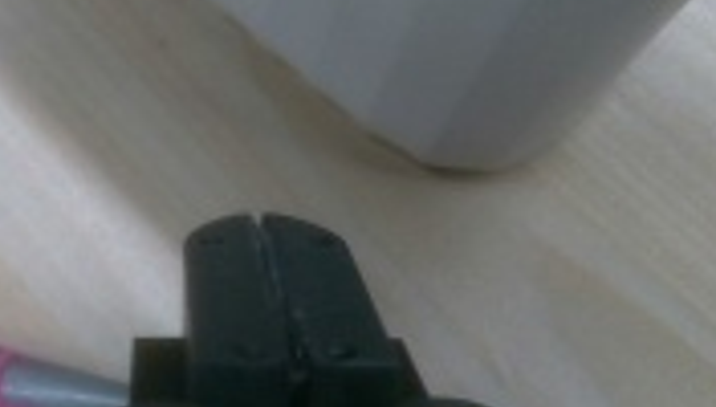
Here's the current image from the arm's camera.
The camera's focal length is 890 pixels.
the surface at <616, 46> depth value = 12cm.
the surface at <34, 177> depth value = 14cm.
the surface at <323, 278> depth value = 9cm.
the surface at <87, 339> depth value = 13cm.
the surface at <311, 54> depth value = 15cm.
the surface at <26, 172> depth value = 14cm.
